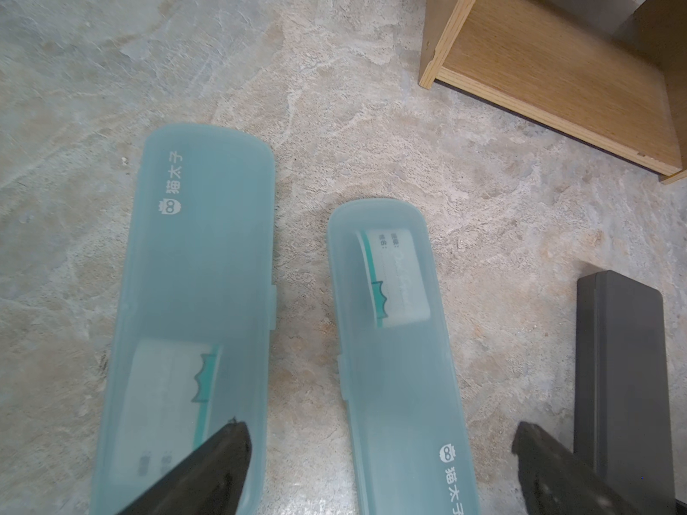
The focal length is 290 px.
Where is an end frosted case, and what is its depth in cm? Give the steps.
Position in the image: (399, 383)
Endpoints: (339, 369), (450, 352)
Apparent size = √((450 − 339)² + (369 − 352)²) = 112 px
Actual size ≈ 7.4 cm
Depth = focal length × actual size ÷ apparent size = 290 × 7.4 ÷ 112 = 19.2 cm
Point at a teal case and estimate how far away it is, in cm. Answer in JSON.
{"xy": [198, 295], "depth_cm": 15.7}
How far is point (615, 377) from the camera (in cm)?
21.5
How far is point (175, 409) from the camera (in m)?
0.14
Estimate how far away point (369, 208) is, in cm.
19.9
